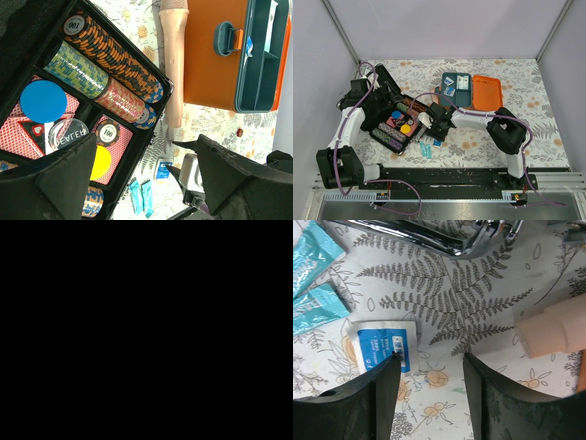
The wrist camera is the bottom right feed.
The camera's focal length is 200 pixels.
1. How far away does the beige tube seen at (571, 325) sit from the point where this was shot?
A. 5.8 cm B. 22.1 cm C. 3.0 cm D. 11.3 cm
D.
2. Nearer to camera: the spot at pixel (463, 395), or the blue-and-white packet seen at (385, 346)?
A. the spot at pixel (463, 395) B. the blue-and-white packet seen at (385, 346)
B.
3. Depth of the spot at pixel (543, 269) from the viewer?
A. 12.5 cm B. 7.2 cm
A.
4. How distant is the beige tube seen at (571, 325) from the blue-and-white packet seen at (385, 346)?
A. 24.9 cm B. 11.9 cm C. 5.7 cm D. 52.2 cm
B.
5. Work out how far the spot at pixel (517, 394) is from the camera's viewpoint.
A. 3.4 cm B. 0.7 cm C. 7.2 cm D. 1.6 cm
C.
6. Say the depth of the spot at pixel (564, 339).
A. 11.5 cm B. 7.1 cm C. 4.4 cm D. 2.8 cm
A.
